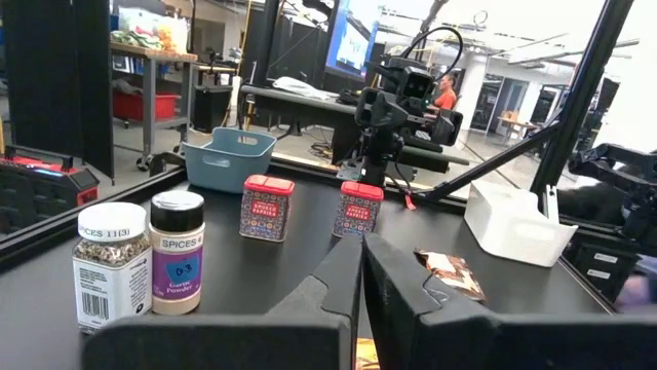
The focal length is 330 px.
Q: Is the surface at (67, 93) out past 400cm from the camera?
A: No
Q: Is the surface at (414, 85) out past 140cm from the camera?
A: No
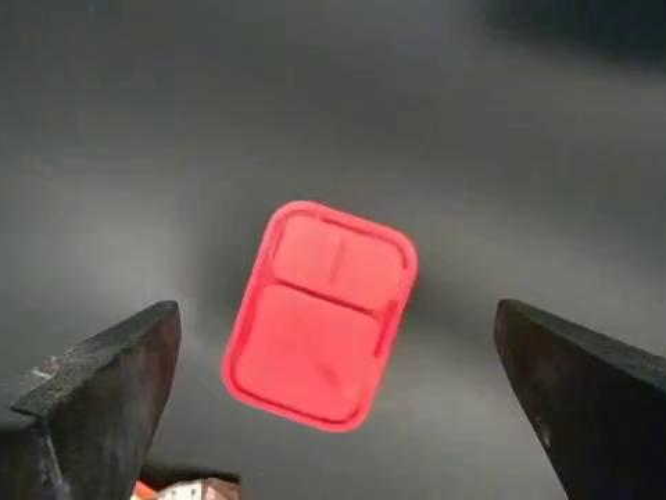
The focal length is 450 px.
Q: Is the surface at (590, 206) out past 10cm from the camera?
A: Yes
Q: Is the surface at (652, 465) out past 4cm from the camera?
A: Yes
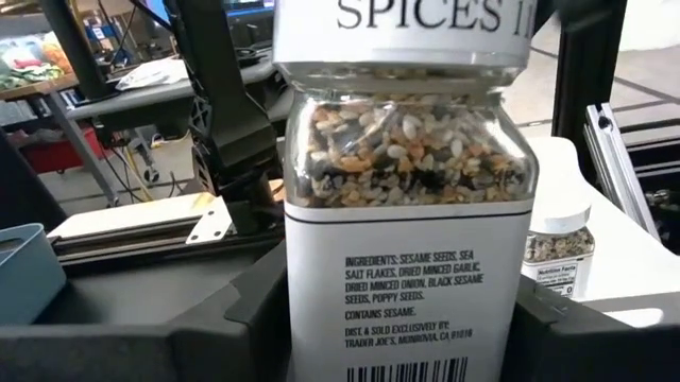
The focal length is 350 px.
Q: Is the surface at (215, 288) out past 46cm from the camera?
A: No
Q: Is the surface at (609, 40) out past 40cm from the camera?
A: No
